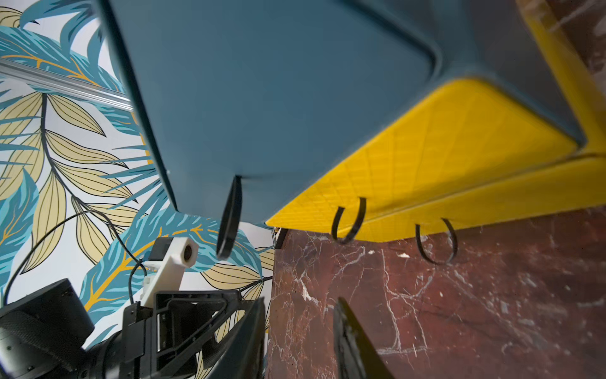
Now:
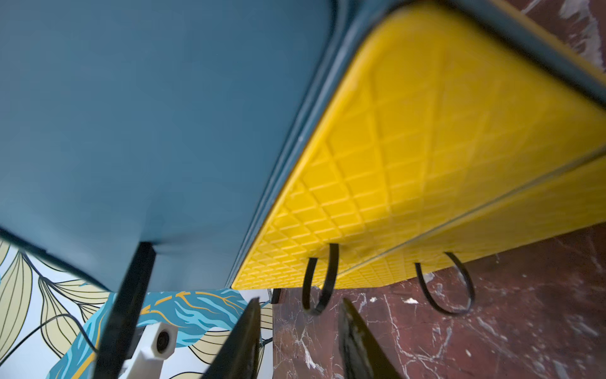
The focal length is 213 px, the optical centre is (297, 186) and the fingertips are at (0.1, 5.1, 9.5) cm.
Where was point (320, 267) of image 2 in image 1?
[345, 215]
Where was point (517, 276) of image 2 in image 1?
[492, 243]
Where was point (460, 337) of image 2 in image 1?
[437, 283]
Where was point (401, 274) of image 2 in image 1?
[401, 233]
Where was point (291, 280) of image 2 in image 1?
[314, 223]
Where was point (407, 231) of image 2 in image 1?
[420, 196]
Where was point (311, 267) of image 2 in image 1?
[338, 213]
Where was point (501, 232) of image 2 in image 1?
[488, 208]
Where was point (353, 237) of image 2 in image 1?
[379, 195]
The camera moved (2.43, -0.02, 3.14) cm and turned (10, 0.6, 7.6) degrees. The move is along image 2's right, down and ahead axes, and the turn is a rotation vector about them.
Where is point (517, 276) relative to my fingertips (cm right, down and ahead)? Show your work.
Same point in image 1: (492, 243)
Lens distortion: small, but non-square pixels can throw off triangulation
Estimated depth ≈ 12.3 cm
Right of the camera ≈ 12.7 cm
Down from the camera ≈ 4.8 cm
Offset = (right, down, depth) - fingertips = (12.7, 4.8, 12.3) - (0.1, 5.1, 9.5) = (12.6, -0.3, 2.8) cm
Between the fingers? no
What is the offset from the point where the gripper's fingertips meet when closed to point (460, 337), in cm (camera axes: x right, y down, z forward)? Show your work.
Same point in image 1: (437, 283)
Lens distortion: small
Corrected for the turn = (437, 283) rotated by (-10, -0.6, -7.6) degrees = (462, 309)
Parallax in y = 309 - 337 = -28 px
Pixels from centre = 309 - 186 = 123 px
Depth = (focal length * move down - pixels from centre * move ahead) / parallax = (213 * (-0.02) - 123 * 3.14) / (-28) = (-4.26 - 386.22) / (-28) = -390.48 / (-28) = 13.9 cm
Right of the camera ≈ 10.7 cm
Down from the camera ≈ 9.2 cm
Offset = (right, down, depth) - fingertips = (10.7, 9.2, 13.9) - (0.1, 5.1, 9.5) = (10.6, 4.1, 4.4) cm
Between the fingers? no
